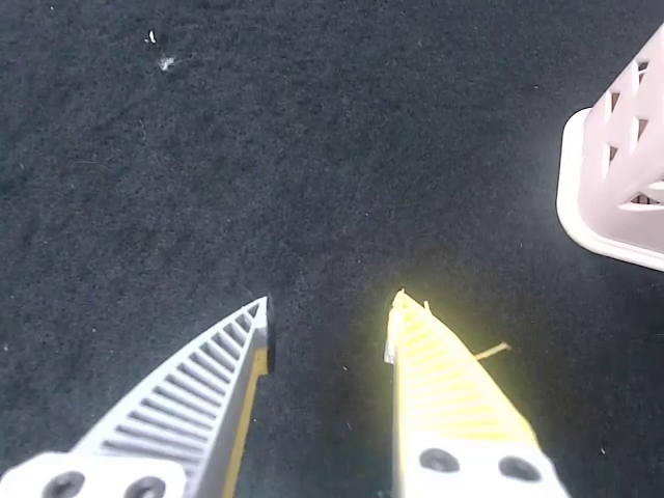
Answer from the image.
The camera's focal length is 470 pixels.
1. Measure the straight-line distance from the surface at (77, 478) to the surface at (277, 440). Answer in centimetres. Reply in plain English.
The surface at (77, 478) and the surface at (277, 440) sit about 10.8 cm from each other.
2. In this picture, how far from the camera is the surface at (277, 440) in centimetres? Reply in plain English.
The camera sees the surface at (277, 440) at a depth of 17.1 cm.
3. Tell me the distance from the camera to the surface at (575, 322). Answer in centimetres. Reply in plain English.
The camera's distance to the surface at (575, 322) comes out to 19.8 cm.
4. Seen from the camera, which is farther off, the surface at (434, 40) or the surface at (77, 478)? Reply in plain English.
Checking the surface at (434, 40) against the surface at (77, 478), the farther from the camera turns out to be the surface at (434, 40).
